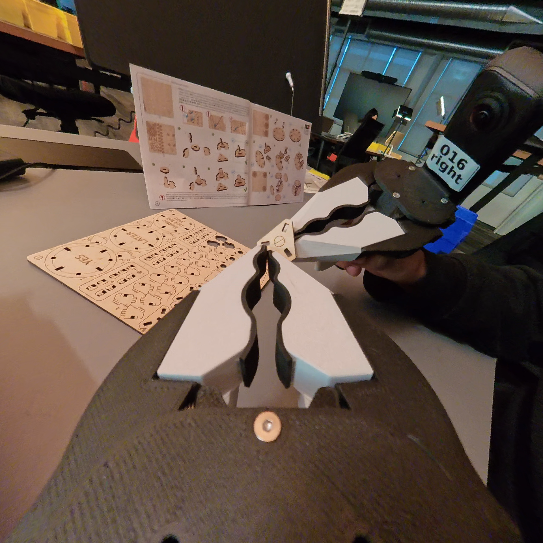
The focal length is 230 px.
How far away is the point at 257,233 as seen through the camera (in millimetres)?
372

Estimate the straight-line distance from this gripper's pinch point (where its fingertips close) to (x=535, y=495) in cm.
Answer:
28.1

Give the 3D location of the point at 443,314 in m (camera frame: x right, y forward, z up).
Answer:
(0.218, 0.288, -0.054)

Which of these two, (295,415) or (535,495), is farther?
(535,495)

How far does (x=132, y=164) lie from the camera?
1.408 ft

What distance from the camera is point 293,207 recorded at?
1.714 ft

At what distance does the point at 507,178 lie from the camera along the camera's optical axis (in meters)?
1.292

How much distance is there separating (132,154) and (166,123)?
207 millimetres

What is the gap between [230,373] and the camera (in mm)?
67

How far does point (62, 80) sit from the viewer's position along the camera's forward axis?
4.707 feet

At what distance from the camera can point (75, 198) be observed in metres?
0.295

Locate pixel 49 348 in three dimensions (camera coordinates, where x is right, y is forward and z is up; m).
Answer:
(-0.153, 0.157, -0.053)

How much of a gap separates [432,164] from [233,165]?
1.002ft

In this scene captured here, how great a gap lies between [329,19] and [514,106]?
0.570m

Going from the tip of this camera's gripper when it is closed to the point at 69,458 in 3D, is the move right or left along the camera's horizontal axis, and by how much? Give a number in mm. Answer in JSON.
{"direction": "left", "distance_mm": 44}

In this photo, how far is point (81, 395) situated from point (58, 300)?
0.288ft

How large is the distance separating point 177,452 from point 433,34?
24.718ft

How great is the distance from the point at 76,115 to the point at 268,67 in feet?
6.108

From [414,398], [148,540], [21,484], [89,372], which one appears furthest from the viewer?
[89,372]

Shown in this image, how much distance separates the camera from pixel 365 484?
4.2 centimetres

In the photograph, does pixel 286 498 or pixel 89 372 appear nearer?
pixel 286 498

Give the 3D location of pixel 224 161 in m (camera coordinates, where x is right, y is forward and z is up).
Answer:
(-0.079, 0.386, 0.186)

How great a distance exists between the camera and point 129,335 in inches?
7.12

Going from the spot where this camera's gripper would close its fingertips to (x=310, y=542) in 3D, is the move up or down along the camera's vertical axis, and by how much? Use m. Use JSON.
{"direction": "down", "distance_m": 0.058}

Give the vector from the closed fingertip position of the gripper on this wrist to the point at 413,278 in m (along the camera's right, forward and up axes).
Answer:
(0.161, 0.105, -0.023)

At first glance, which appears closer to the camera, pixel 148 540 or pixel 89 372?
pixel 148 540

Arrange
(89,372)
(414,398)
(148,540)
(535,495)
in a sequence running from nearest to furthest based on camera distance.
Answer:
(148,540) < (414,398) < (89,372) < (535,495)
